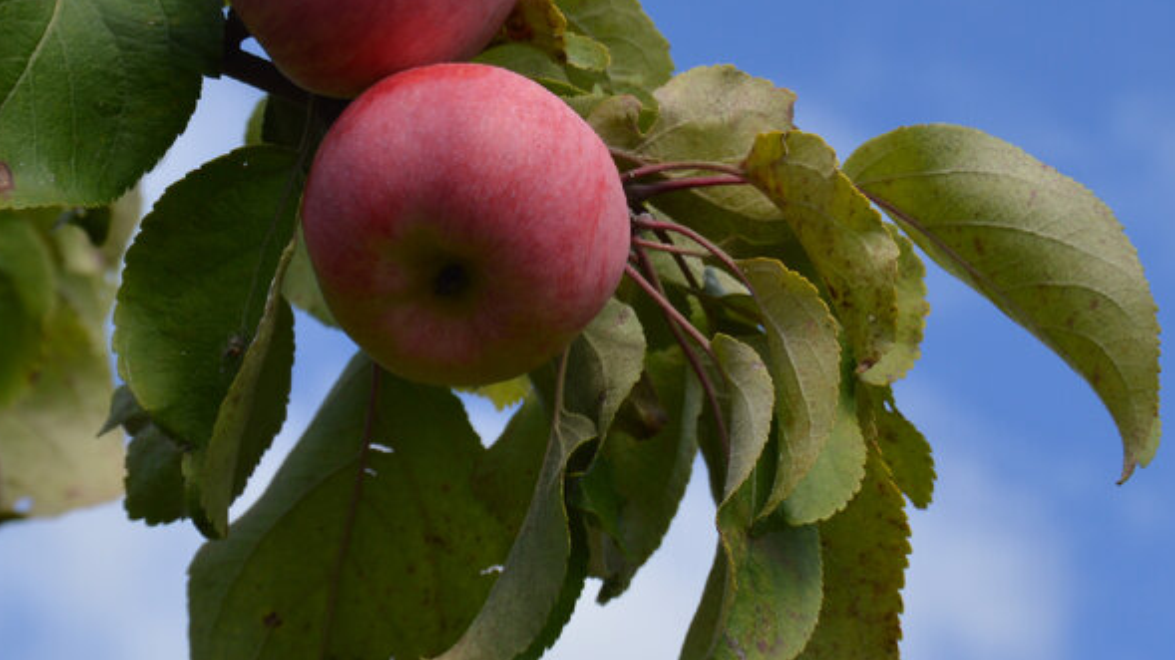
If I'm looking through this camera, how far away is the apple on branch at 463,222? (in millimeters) 599 mm
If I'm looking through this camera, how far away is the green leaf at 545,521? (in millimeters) 643 mm
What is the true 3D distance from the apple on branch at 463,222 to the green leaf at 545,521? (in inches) 3.3 in
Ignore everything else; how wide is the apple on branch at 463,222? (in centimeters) 6.7 cm
